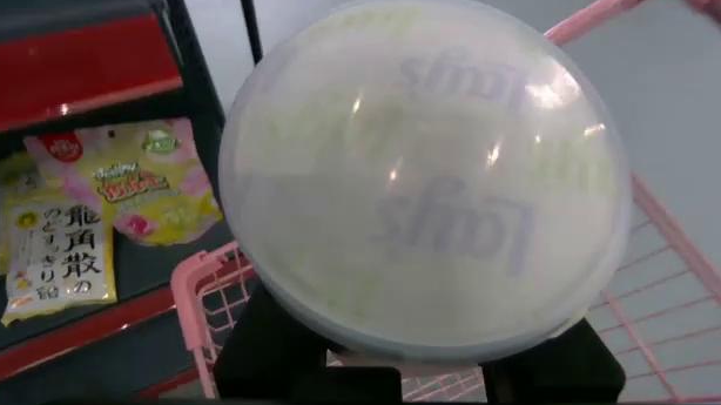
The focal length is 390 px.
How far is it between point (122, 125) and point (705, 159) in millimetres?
1609

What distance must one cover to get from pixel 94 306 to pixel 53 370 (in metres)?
0.470

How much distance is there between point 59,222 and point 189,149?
0.260 meters

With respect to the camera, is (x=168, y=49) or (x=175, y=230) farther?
(x=175, y=230)

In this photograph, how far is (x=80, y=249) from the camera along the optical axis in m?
0.534

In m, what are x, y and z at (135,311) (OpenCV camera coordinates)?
(-0.315, 0.154, 0.539)

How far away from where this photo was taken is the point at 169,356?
2.817ft

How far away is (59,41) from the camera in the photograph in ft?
0.661

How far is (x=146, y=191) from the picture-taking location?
0.480 metres

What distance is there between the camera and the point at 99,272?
1.736ft

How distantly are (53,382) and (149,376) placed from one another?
193 millimetres

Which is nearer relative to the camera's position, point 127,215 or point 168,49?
point 168,49

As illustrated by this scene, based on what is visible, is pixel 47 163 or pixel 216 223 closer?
pixel 47 163

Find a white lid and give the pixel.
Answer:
[424,177]

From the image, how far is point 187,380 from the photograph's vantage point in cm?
85.5

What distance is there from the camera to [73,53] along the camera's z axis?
20.6cm

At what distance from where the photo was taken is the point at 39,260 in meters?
0.519

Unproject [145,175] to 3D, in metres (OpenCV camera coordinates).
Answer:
(-0.257, -0.032, 0.459)
